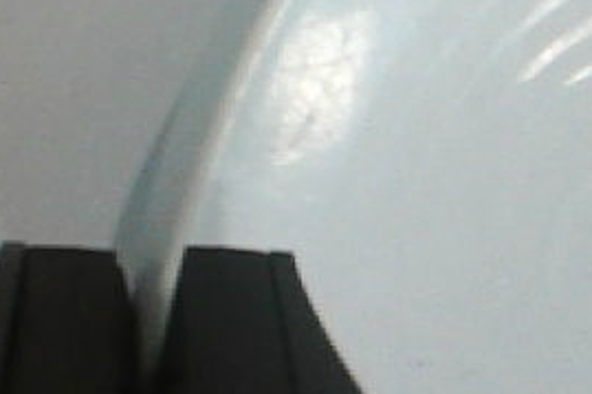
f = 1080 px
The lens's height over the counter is 6 inches.
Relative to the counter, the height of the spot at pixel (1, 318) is 3 inches.
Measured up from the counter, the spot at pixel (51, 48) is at 0 inches.
